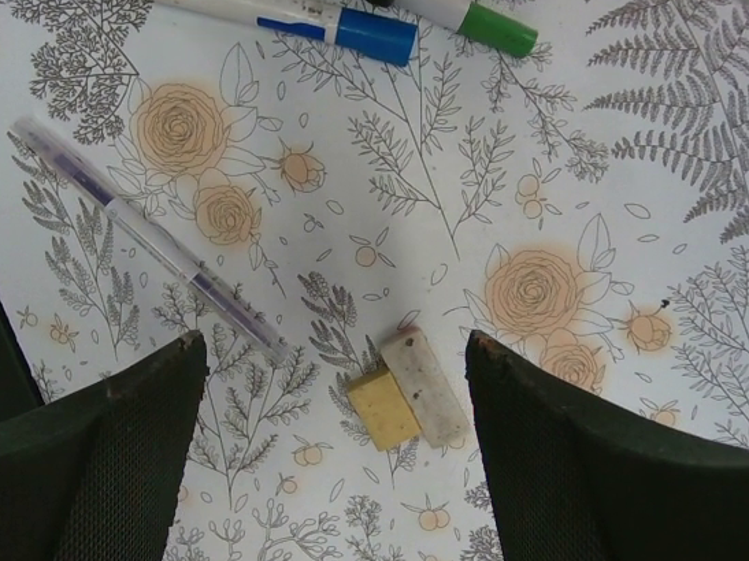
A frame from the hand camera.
Measured sideways from the fingers, the position of the small tan block at (375, 397) is 18 mm right.
The side of the gripper that the blue-capped marker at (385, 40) is on is the right.
The approach-axis offset between the TCP and the small tan block at (375, 397) is 30 mm.
